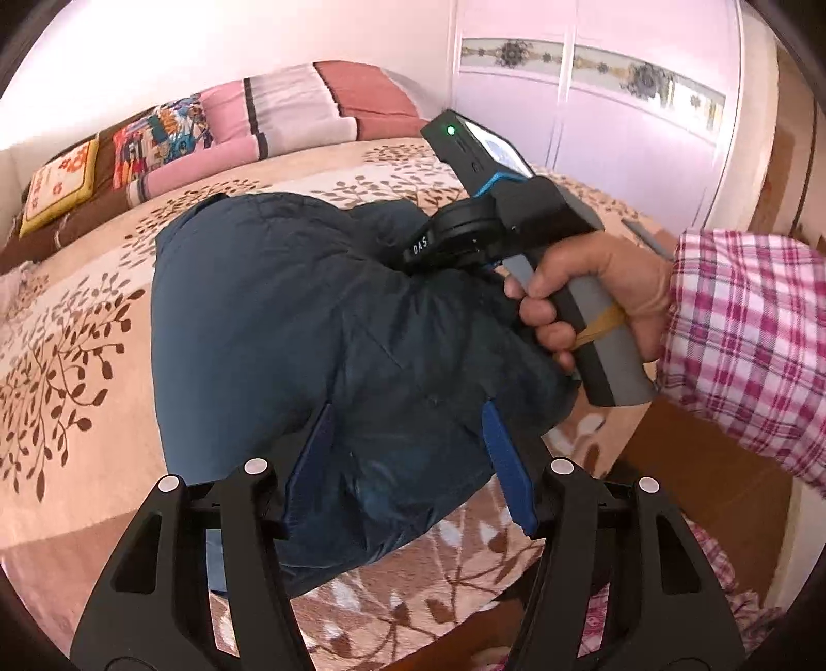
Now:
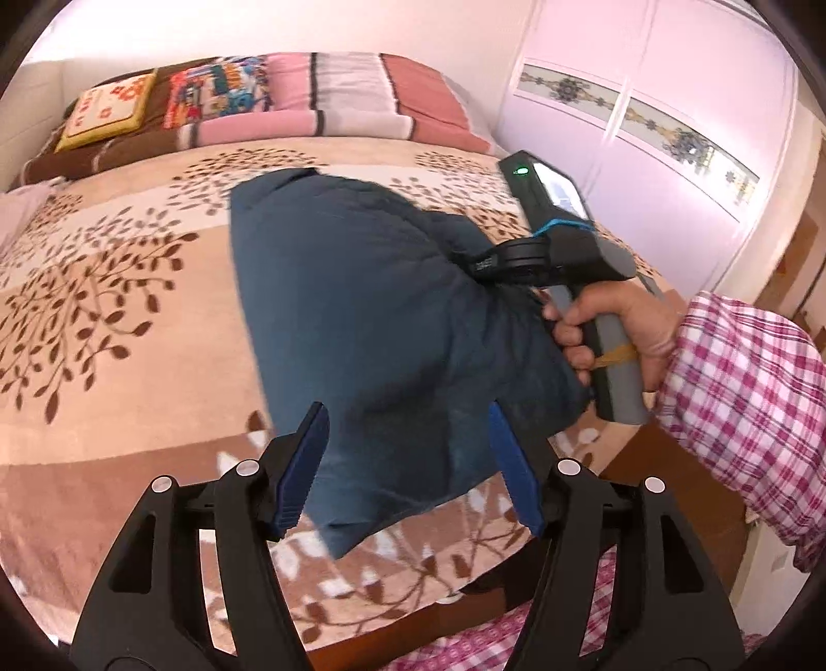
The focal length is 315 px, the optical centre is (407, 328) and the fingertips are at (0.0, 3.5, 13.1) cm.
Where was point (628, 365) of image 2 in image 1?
[618, 333]
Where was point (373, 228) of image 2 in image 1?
[266, 238]
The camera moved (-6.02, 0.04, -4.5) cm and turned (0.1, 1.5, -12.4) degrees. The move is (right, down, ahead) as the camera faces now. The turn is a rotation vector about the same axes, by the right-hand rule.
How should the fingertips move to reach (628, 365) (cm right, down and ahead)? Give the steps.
In image 1: (618, 333)
Lens distortion: too large to triangulate
Depth by eye ≈ 18.9 cm
Right of the camera ≈ 16.3 cm
Down from the camera ≈ 2.7 cm
Offset = (right, down, depth) - fingertips = (16.3, 2.7, 18.9) - (0.0, 3.5, 13.1) = (16.3, -0.8, 5.8) cm
Is that point where the fingertips would close? no
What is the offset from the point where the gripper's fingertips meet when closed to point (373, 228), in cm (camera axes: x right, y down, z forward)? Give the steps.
In image 1: (266, 238)
Lens distortion: too large to triangulate
Depth by eye ≈ 21.9 cm
Right of the camera ≈ -2.5 cm
Down from the camera ≈ -7.3 cm
Offset = (right, down, depth) - fingertips = (-2.5, -7.3, 21.9) - (0.0, 3.5, 13.1) = (-2.5, -10.8, 8.8) cm
Is that point where the fingertips would close? no
